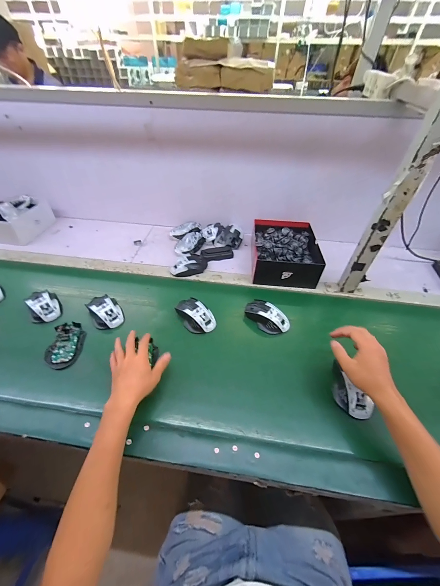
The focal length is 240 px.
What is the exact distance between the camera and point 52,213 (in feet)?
3.039

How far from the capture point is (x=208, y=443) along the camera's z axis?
42.0 cm

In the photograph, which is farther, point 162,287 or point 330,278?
point 330,278

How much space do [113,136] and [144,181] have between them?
238 millimetres

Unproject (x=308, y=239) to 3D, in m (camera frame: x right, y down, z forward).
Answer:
(0.278, -0.169, 0.777)

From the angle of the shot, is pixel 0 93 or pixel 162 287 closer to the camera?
pixel 162 287

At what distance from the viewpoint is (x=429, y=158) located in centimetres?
45.6

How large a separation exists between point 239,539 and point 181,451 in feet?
0.724

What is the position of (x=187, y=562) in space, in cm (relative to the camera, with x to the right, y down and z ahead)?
(-5.9, 48.5, 42.3)

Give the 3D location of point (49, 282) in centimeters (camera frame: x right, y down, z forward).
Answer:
(-49.9, -3.0, 68.2)

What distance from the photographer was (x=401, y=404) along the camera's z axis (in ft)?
1.254

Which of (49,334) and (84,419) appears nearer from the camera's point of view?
(84,419)

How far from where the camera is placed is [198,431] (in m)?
0.436

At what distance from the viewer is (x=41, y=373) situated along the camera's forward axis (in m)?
0.493

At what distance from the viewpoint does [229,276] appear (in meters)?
0.735

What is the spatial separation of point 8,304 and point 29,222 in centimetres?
37.3

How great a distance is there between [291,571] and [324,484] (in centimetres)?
17.7

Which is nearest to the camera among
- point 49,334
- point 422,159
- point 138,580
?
point 422,159

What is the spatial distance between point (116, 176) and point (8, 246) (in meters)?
0.653

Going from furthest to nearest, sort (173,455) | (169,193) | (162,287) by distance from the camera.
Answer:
(169,193), (162,287), (173,455)

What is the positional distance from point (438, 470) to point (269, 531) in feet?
1.060

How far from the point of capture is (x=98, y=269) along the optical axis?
29.09 inches

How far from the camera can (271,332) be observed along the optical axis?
59.5 cm
